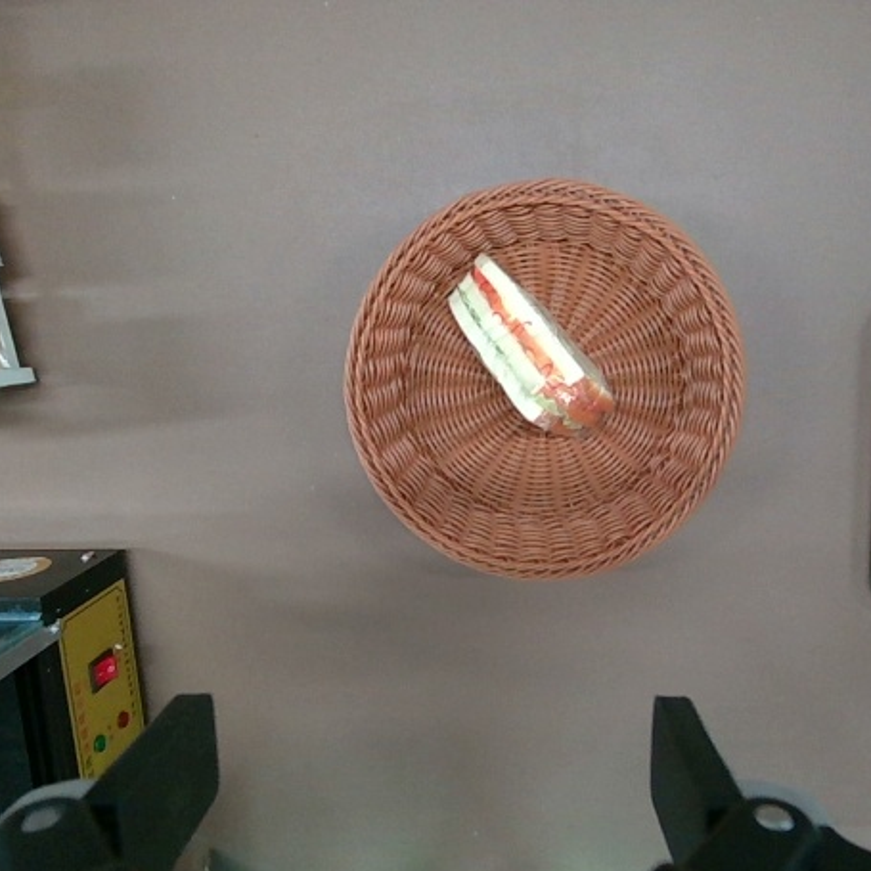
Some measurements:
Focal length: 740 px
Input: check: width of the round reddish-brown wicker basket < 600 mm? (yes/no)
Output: Yes
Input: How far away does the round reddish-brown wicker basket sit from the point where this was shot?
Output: 607 mm
